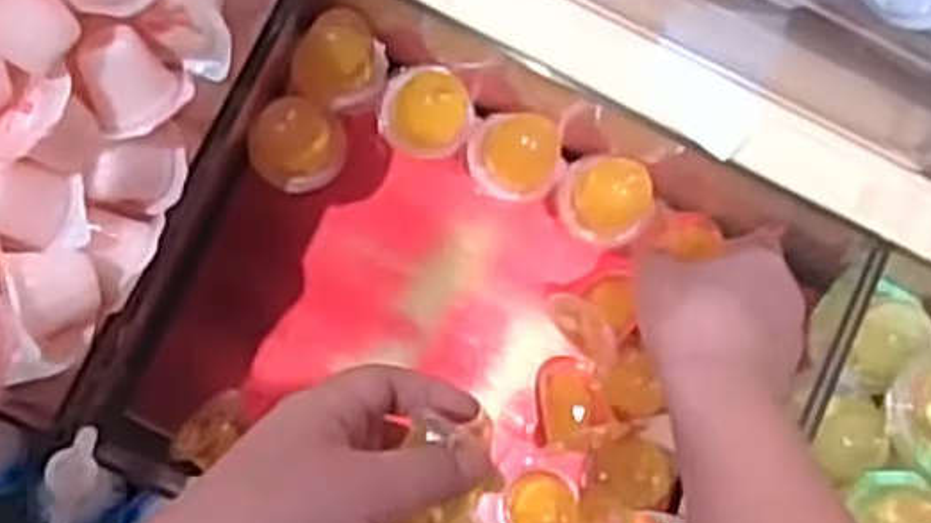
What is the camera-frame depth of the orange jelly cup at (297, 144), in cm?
60.7
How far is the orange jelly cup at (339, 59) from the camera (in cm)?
61.5
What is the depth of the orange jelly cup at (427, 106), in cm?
61.6
